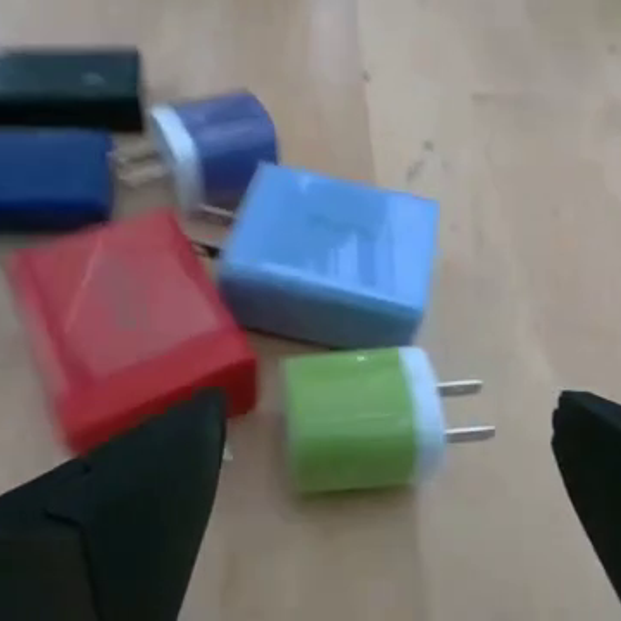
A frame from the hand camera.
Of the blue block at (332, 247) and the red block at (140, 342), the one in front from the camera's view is the red block.
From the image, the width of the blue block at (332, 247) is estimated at 0.053 m.
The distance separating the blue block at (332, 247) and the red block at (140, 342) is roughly 0.054 m.
